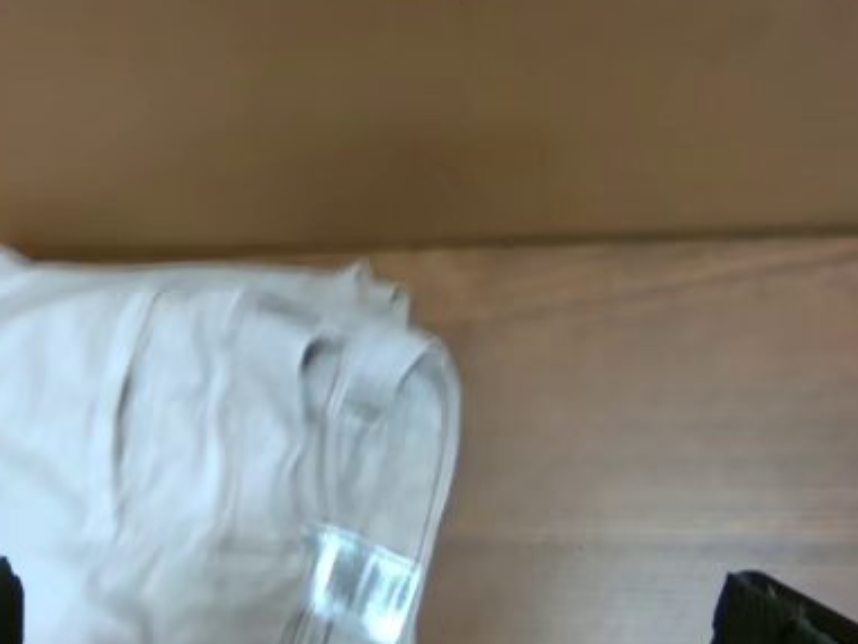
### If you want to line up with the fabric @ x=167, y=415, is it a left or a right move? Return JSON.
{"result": "left"}

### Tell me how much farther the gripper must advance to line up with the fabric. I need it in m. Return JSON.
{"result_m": 0.225}

